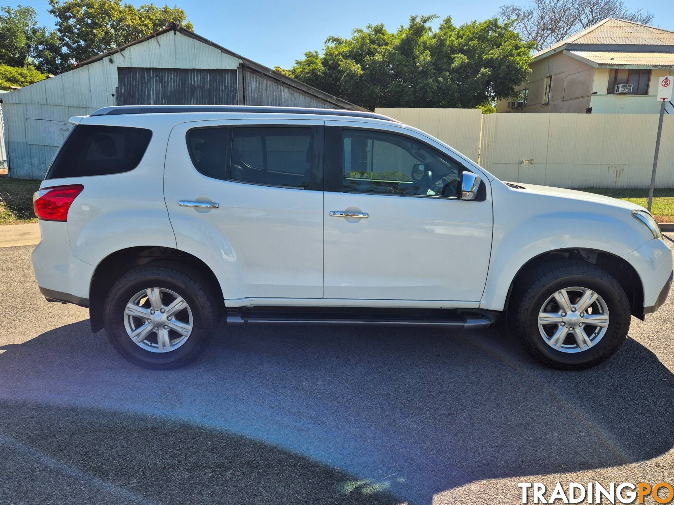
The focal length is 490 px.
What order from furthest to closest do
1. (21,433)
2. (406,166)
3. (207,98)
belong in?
(207,98)
(406,166)
(21,433)

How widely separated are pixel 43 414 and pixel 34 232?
25.6ft

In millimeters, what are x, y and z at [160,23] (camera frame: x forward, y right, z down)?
(41903, -15014, -19480)

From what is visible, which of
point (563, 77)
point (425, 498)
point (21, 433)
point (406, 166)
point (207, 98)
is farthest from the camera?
point (563, 77)

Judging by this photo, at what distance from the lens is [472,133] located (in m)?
15.8

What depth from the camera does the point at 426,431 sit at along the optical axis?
121 inches

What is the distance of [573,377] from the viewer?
150 inches

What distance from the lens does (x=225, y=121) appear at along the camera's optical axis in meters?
3.84

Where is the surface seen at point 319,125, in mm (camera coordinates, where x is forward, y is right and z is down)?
(3835, -139, -993)

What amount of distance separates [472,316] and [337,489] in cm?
186

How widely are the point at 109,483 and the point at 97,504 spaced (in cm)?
15

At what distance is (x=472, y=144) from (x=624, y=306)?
13.0 meters

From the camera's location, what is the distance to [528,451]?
2.87 metres

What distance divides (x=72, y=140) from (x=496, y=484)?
379 centimetres

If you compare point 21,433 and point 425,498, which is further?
point 21,433

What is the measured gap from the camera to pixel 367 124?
384 cm

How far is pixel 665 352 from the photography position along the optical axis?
4.22m

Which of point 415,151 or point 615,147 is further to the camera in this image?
point 615,147

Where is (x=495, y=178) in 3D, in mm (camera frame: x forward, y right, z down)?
(3826, 1251, -587)

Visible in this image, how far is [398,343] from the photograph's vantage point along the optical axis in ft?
14.8

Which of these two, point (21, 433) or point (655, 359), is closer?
point (21, 433)

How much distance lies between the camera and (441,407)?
3363mm

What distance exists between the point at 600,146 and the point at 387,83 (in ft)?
38.0
